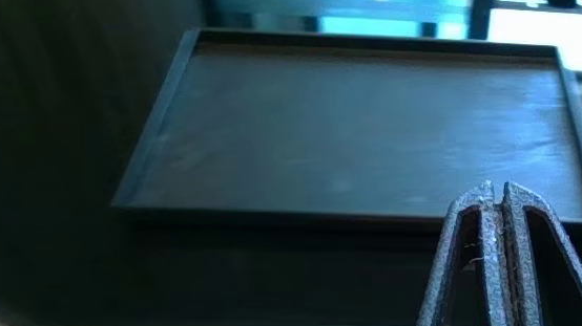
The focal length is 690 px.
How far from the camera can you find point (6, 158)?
606 millimetres

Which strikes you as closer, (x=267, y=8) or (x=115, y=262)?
(x=115, y=262)

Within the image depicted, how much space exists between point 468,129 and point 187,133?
23.2 centimetres

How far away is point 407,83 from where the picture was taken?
635mm

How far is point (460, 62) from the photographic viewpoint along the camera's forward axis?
66.0 centimetres

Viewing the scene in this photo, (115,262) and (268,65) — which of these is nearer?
(115,262)

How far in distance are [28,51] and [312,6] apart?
274 millimetres

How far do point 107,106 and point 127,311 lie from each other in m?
0.234

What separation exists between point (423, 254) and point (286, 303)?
10.3 centimetres

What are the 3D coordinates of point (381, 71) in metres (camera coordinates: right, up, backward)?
(0.086, 0.084, -0.652)

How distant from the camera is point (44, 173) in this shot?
1.934 feet

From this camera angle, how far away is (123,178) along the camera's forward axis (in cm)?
56.1

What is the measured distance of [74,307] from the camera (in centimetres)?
48.1

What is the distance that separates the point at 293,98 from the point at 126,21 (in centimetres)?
22.1

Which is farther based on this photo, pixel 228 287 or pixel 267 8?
pixel 267 8

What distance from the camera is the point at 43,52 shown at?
0.721 metres

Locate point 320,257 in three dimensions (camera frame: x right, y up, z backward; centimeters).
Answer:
(2.2, -6.8, -49.3)

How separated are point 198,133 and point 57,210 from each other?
0.398 ft

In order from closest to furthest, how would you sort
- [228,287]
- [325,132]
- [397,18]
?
[228,287]
[325,132]
[397,18]

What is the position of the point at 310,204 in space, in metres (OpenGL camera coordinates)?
(0.016, -0.032, -0.527)

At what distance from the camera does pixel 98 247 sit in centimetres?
52.1

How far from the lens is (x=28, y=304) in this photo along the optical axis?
0.486 meters

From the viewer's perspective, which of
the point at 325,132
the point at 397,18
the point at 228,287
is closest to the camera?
the point at 228,287
